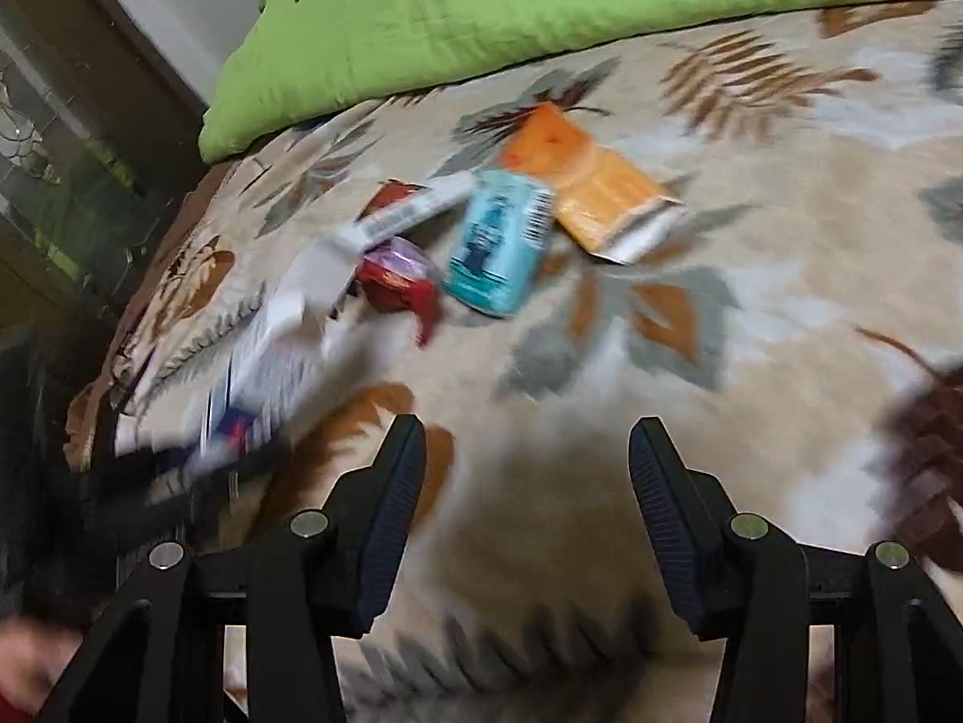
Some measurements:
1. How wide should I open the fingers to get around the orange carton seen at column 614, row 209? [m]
0.048 metres
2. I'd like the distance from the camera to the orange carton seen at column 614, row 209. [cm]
25.1 centimetres
